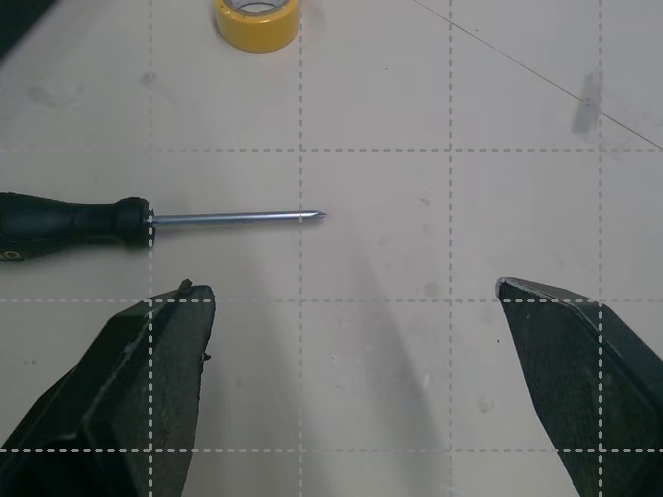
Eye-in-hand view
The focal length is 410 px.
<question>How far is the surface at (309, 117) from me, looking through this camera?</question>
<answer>0.172 m</answer>
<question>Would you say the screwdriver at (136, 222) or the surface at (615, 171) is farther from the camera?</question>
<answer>The surface at (615, 171)</answer>
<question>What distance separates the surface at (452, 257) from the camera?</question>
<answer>0.154 m</answer>
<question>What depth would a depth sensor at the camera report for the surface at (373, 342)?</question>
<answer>0.139 m</answer>
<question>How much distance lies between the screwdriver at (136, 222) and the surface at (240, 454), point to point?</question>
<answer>0.087 m</answer>
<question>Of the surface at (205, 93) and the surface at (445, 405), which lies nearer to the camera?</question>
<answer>The surface at (445, 405)</answer>
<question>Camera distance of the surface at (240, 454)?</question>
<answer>0.120 m</answer>
